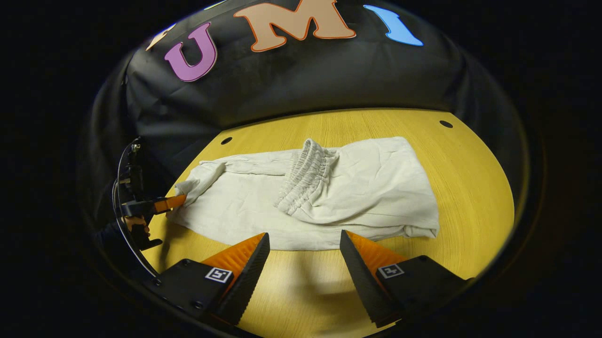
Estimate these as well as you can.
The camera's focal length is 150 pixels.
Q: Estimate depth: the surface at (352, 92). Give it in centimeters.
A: 44.1 centimeters
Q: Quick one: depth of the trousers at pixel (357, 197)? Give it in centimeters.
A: 19.3 centimeters
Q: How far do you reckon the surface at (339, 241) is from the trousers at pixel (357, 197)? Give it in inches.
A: 2.8 inches
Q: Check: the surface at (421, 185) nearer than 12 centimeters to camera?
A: no
